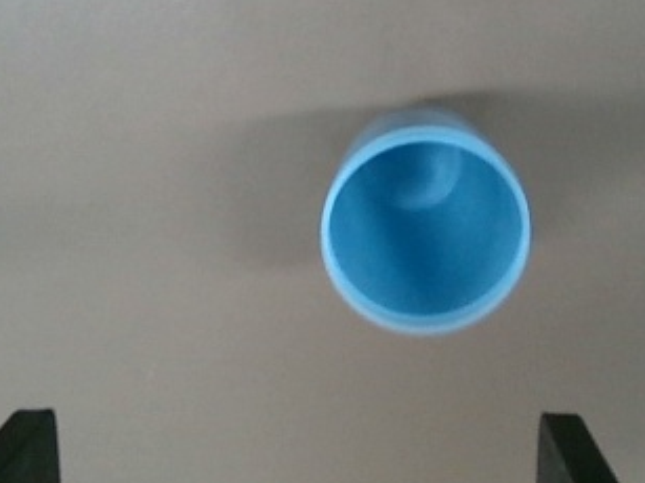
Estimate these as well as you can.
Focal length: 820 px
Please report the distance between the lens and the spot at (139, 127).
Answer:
roughly 39.2 cm
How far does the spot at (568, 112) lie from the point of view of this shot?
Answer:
roughly 38.0 cm
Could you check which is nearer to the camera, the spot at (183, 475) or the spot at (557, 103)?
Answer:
the spot at (557, 103)
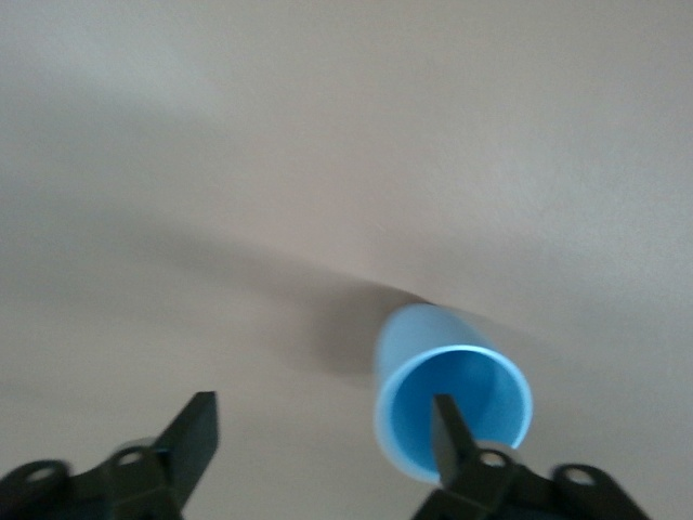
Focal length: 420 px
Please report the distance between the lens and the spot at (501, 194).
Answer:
roughly 28.1 cm
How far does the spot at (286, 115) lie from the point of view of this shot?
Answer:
roughly 26.8 cm
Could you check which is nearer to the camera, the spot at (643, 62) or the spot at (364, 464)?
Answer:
the spot at (643, 62)
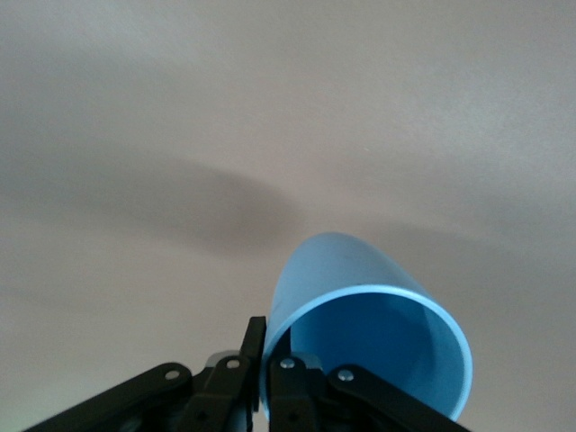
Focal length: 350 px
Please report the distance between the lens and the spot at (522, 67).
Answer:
roughly 26.7 cm
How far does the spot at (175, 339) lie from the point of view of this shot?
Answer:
roughly 35.1 cm
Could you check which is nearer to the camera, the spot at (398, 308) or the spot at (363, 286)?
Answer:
the spot at (363, 286)
